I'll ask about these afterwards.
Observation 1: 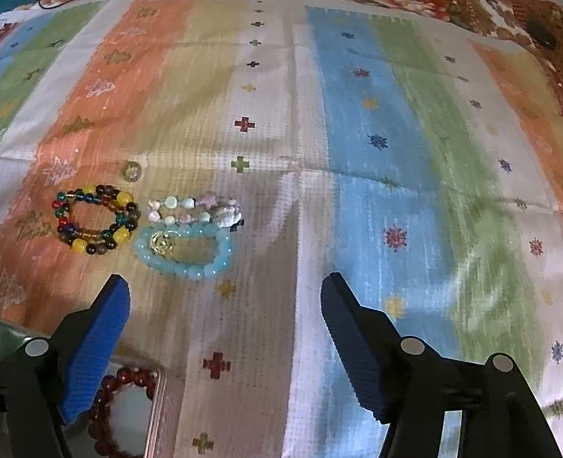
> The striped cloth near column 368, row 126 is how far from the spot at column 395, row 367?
30.1cm
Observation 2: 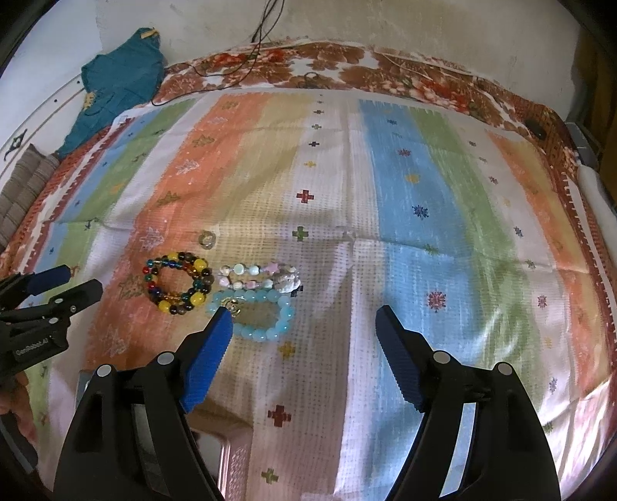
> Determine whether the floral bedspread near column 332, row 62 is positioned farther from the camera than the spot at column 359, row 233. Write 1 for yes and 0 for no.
1
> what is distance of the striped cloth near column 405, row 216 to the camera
25.2cm
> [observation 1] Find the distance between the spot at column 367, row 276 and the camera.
25.4cm
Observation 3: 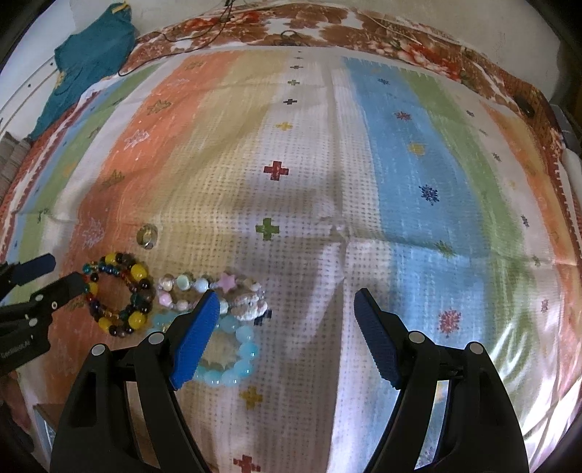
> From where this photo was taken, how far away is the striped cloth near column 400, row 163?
18.2cm
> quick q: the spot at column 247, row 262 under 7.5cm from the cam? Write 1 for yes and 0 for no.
0
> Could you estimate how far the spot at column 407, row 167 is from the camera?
18.1cm
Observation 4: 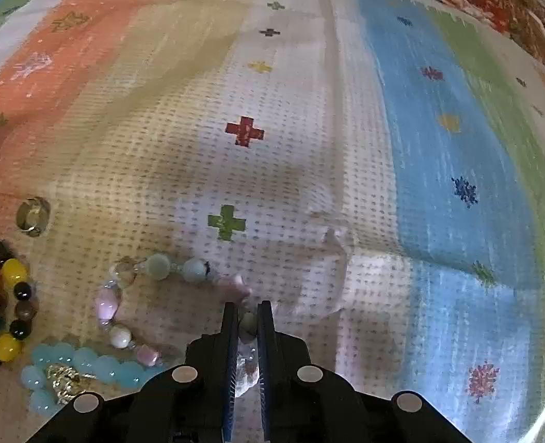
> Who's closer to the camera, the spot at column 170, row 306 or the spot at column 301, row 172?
the spot at column 170, row 306
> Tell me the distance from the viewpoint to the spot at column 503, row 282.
14.4cm
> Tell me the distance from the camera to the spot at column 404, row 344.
11.9cm
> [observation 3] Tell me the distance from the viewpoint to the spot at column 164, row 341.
6.8cm
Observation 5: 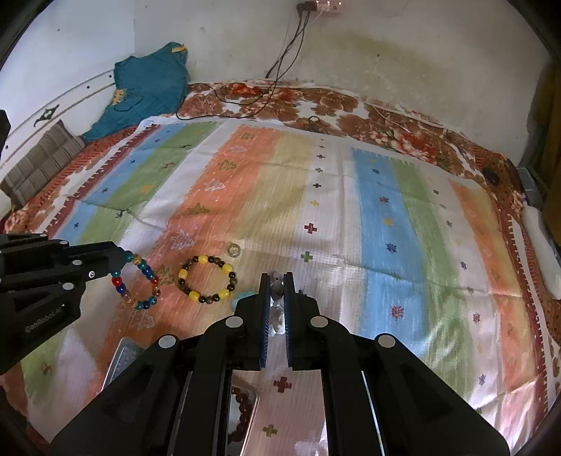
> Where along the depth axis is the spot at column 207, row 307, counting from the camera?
23.9cm
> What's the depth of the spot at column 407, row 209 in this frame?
38.2cm
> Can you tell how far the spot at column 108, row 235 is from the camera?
28.2cm
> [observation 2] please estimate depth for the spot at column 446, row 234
23.9cm
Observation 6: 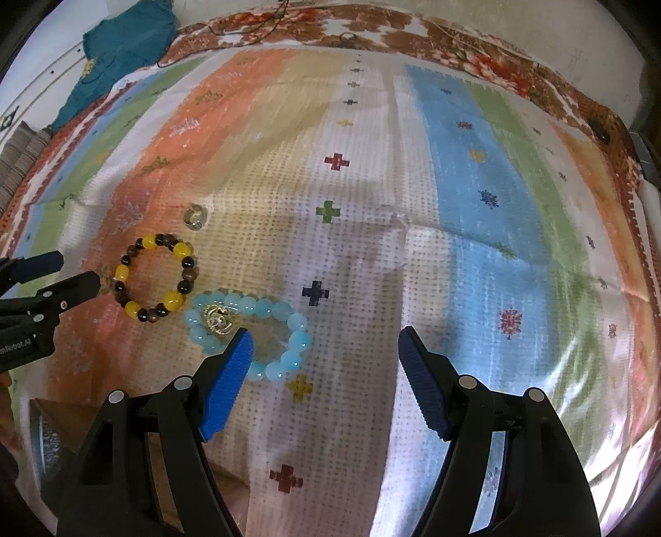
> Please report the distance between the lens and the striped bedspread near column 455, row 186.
18.8cm
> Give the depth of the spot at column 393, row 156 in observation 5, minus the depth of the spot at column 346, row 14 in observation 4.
27.5cm
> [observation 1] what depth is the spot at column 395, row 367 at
7.7cm
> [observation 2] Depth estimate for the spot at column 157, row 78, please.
51.6cm
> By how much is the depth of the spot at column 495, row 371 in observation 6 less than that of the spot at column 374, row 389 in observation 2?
3.3cm
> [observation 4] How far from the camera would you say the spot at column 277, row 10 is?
23.3cm
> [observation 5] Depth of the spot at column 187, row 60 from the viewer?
70.6cm
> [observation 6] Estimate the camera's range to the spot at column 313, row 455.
10.8cm
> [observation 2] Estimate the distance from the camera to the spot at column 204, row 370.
7.7cm
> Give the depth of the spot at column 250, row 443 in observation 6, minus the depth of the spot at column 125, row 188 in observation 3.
-6.3cm
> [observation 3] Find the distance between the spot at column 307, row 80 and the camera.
24.7cm
